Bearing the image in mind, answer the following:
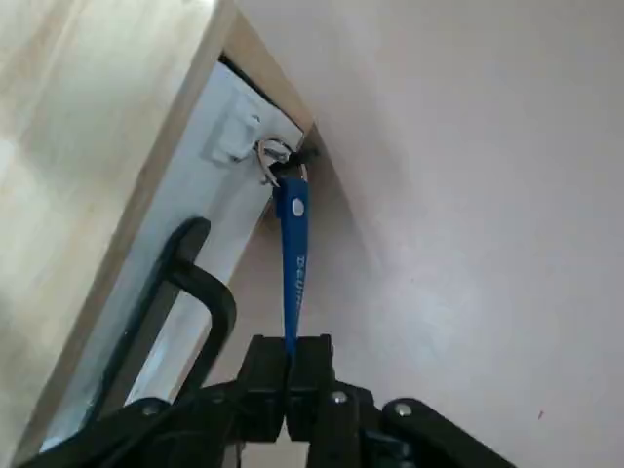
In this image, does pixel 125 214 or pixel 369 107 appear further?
pixel 369 107

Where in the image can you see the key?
(292, 255)

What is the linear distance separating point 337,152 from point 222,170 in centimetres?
15.6

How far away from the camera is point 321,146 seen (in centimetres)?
29.2

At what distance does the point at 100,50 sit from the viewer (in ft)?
0.304

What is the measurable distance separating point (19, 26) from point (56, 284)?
6.6 cm

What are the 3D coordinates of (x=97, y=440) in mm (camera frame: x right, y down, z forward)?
(-49, 45, 83)

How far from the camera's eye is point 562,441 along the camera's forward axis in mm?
308

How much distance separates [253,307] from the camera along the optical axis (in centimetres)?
32.0

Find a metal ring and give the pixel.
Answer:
(276, 161)

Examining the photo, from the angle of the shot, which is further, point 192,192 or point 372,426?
point 192,192

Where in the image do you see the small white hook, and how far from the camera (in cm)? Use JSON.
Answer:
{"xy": [235, 138], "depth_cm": 13.6}

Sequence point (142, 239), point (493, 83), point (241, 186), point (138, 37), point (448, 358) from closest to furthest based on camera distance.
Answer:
point (138, 37)
point (142, 239)
point (241, 186)
point (493, 83)
point (448, 358)

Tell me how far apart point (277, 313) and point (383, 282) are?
9.3cm

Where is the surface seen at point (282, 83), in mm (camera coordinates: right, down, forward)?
(-14, -66, 161)

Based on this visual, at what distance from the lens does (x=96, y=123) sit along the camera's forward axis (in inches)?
3.78

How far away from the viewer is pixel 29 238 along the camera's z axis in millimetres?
103

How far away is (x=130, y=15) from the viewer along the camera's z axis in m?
0.091

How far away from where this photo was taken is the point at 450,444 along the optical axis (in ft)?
0.274

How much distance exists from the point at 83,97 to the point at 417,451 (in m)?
0.120
